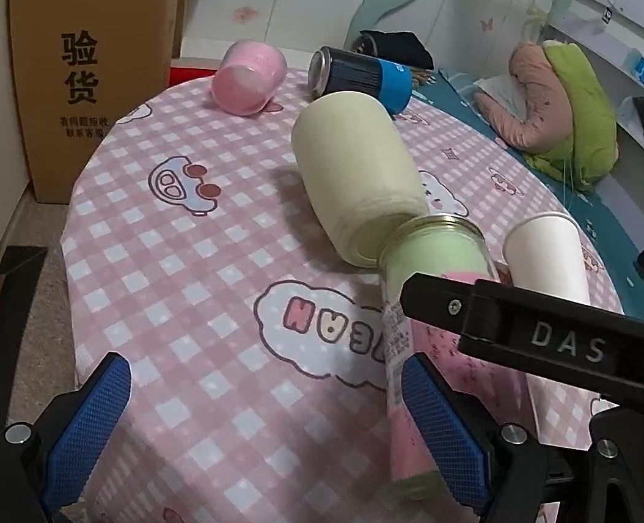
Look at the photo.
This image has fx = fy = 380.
### Assess if the point at 410,229 is at a larger distance from the camera than the point at 481,29.
No

### Tell me the distance from the viewpoint to the point at 239,340. (in m)
0.184 meters, roughly.

### For this image, is the point at 181,354 less than 0.3 meters away from the camera?
Yes

### Depth-wise, which is further back, the point at 31,125 or the point at 349,141?
The more distant is the point at 31,125.

